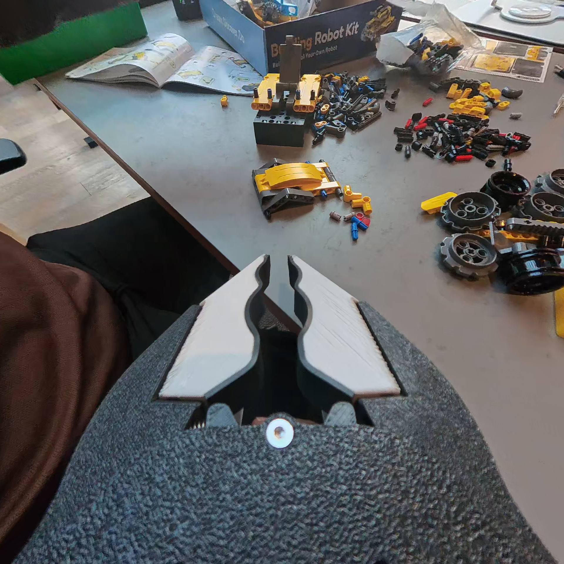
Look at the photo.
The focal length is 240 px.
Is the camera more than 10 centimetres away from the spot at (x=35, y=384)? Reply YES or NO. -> YES.
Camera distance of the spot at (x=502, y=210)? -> About 21.0 centimetres.
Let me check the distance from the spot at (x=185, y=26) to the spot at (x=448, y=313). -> About 72.3 centimetres.
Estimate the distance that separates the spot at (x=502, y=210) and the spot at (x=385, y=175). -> About 10.6 centimetres.
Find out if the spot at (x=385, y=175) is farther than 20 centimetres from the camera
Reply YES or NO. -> YES.
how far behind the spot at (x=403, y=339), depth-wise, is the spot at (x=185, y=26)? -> About 41.7 centimetres.
